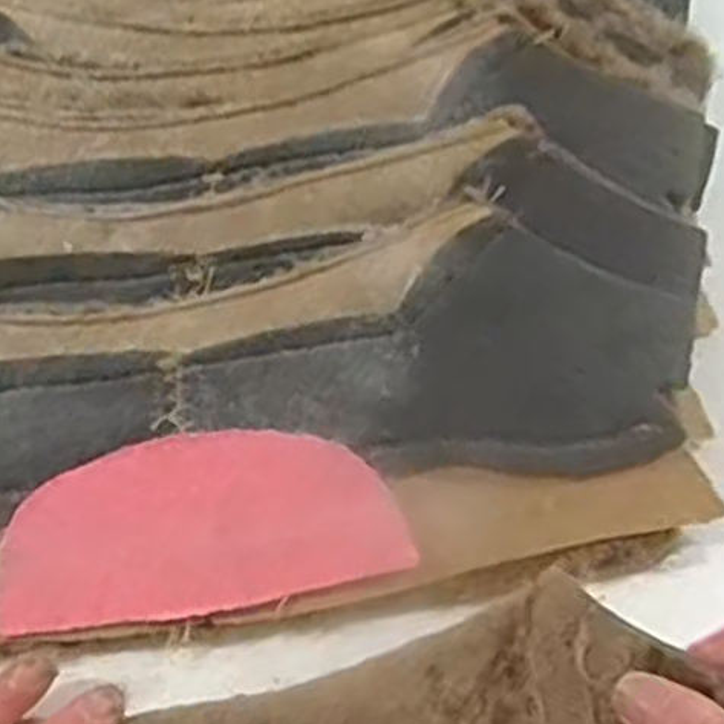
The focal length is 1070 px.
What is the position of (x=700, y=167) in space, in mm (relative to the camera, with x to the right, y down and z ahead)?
(122, -70, 421)

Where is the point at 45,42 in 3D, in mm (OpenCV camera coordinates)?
(-123, -123, 419)

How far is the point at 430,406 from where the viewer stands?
0.365 m

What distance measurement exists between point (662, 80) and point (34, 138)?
0.773 ft

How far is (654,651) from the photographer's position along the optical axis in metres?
0.310

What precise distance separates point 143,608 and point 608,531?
0.160 m

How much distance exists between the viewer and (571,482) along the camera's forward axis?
0.370 m

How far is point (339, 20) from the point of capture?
43.5 centimetres

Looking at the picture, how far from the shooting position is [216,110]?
39.7 centimetres

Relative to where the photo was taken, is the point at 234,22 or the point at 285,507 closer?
the point at 285,507

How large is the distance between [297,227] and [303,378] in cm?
5.3

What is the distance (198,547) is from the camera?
35.5cm

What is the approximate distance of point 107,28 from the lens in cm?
42.8

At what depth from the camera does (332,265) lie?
1.221 ft

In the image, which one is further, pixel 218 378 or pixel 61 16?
pixel 61 16

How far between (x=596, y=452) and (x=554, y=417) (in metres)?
0.018

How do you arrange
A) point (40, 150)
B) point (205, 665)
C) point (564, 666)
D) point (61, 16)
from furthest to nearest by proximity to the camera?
point (61, 16)
point (40, 150)
point (205, 665)
point (564, 666)

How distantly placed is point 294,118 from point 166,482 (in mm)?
140

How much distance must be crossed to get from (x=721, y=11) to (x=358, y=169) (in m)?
0.268

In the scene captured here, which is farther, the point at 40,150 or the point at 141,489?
the point at 40,150

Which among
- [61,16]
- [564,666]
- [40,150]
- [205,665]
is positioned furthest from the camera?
[61,16]

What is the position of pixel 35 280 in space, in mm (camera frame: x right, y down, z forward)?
(-113, -28, 366)

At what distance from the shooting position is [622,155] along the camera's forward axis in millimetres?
411
